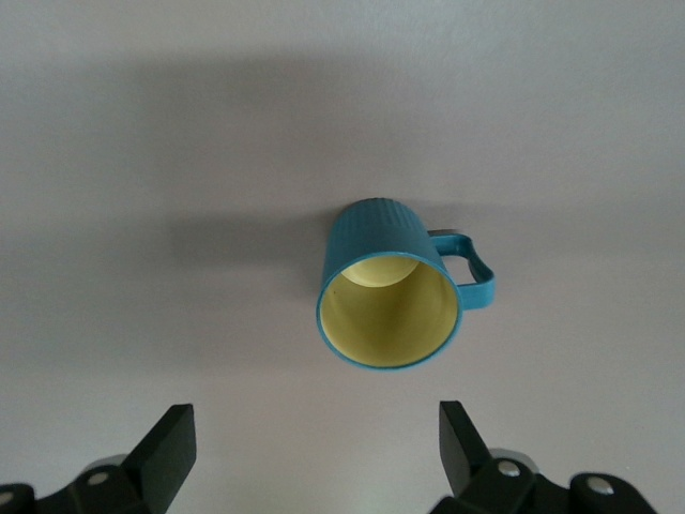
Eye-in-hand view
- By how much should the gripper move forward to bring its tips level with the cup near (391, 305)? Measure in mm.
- Roughly 145 mm
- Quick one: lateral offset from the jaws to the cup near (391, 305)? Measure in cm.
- Right by 4.6 cm
